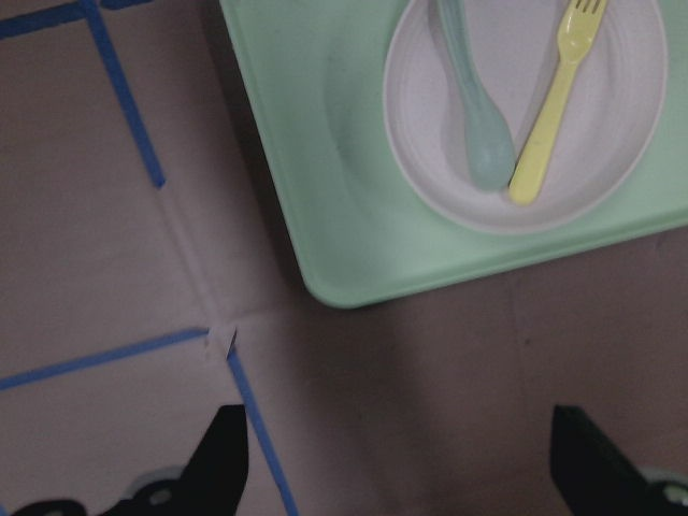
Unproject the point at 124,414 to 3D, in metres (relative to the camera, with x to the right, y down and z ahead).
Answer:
(-0.183, 0.125, 0.400)

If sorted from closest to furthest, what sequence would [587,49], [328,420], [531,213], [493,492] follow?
[587,49], [531,213], [328,420], [493,492]

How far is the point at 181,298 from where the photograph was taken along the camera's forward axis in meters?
0.375

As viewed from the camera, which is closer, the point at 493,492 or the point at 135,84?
the point at 135,84

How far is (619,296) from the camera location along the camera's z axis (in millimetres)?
427

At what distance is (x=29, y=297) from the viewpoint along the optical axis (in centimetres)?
35.9

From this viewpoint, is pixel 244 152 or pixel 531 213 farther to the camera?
pixel 531 213

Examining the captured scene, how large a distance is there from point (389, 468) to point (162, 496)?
1.278 ft

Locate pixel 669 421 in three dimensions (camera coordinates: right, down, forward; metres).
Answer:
(0.304, 0.158, 0.481)

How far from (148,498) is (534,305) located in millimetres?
374

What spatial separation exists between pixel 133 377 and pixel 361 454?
20.2cm

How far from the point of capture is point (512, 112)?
36.2 cm

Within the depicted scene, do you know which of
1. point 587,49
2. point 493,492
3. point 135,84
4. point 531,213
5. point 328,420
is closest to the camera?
point 135,84

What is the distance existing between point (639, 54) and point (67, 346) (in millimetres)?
459

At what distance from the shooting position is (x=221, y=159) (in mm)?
347

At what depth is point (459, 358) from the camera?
1.394ft

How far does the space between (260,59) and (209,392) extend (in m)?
0.256

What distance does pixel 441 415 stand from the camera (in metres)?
0.442

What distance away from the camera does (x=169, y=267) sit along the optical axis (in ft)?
1.201

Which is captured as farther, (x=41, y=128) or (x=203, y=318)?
(x=203, y=318)

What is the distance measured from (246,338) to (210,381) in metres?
0.048

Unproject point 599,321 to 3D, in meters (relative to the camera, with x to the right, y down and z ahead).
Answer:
(0.212, 0.055, 0.432)

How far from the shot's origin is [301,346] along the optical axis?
402 millimetres
